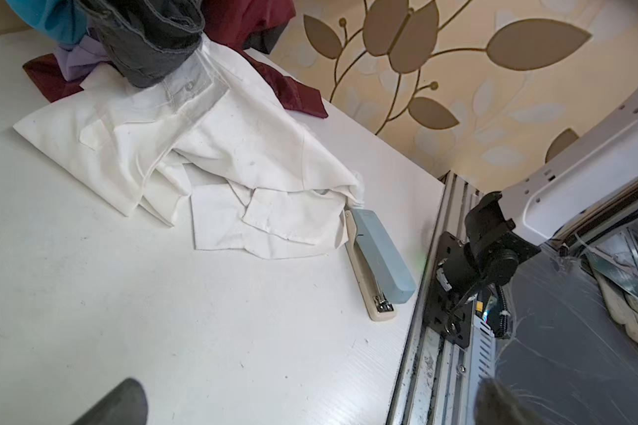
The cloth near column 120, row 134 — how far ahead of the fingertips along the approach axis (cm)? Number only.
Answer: 33.3
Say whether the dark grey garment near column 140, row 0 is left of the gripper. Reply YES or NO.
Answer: YES.
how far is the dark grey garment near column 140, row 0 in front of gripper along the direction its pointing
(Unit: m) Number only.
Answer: 0.284
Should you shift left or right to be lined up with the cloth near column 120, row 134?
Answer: left
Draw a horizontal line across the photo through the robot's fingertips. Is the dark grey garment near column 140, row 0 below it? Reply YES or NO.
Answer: NO.
